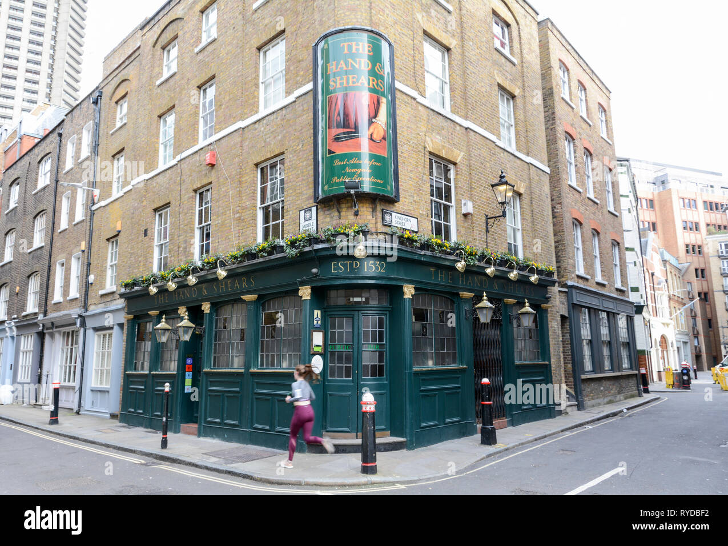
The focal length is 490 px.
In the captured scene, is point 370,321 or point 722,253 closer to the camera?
point 370,321

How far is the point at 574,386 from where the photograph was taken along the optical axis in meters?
15.9

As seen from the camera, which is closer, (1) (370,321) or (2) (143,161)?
(1) (370,321)

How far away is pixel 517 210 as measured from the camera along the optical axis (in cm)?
1471

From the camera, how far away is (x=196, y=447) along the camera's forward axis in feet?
34.9

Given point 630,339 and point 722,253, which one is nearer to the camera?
point 630,339

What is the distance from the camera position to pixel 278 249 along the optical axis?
1058cm

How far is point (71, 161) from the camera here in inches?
874

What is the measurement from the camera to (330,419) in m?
9.69

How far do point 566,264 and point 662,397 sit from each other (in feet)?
37.1

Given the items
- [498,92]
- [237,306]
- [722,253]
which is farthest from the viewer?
[722,253]

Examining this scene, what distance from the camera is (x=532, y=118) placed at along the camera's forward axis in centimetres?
1602

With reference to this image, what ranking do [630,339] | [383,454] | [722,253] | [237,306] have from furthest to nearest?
[722,253] > [630,339] > [237,306] > [383,454]

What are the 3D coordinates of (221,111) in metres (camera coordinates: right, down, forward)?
(-3.99, -4.52, 13.66)

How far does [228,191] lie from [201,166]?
176 centimetres

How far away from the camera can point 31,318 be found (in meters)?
22.7

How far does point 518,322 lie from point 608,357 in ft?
25.1

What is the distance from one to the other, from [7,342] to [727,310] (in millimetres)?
76712

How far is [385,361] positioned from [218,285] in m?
4.88

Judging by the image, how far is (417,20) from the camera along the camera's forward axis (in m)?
11.9

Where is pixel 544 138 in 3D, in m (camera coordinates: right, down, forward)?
(6.16, -4.59, 16.62)

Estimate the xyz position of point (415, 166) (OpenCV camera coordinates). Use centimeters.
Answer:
(118, -241, 1105)
